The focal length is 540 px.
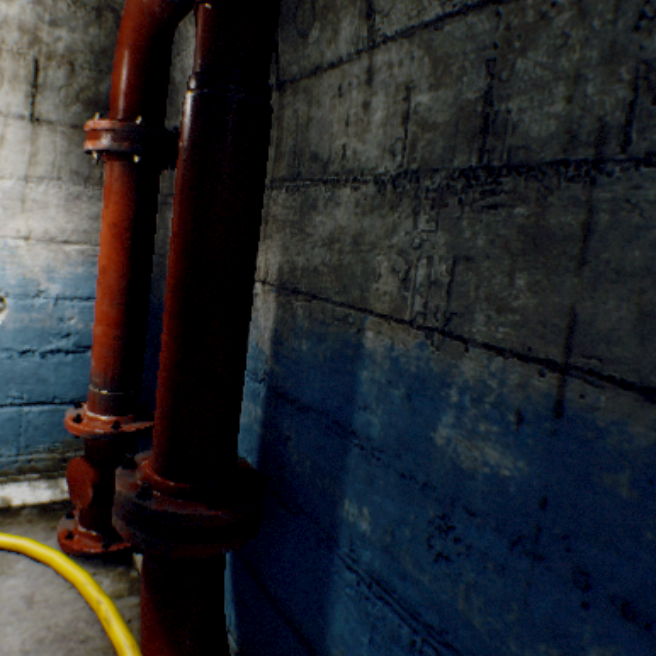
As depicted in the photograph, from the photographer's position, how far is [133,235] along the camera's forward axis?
2582 mm

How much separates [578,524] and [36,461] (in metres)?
3.17

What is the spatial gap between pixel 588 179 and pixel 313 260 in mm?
830

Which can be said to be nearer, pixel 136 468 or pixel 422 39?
pixel 422 39

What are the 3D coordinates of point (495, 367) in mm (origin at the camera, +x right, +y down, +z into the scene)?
(314, 72, 1099)

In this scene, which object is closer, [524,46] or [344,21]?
[524,46]

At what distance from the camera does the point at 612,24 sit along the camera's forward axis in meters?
0.90

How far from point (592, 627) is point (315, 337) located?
921mm

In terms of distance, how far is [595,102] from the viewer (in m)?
0.93

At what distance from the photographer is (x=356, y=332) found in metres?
1.45

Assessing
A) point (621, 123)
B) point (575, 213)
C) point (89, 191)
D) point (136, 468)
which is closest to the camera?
point (621, 123)

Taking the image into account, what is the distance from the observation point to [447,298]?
1.20 metres

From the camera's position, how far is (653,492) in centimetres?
87

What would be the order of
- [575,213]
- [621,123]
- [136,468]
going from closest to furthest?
1. [621,123]
2. [575,213]
3. [136,468]

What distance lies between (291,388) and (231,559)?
0.79 meters

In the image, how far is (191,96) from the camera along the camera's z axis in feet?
4.91

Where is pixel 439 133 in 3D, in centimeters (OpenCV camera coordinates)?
(24, -43, 121)

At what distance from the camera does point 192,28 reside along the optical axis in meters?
2.20

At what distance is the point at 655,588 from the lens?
875 mm

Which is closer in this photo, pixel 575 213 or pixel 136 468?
pixel 575 213

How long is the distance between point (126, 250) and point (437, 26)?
188 centimetres

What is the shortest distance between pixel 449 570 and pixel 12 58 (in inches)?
121

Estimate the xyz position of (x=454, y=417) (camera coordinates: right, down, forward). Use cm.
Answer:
(25, 18, 118)
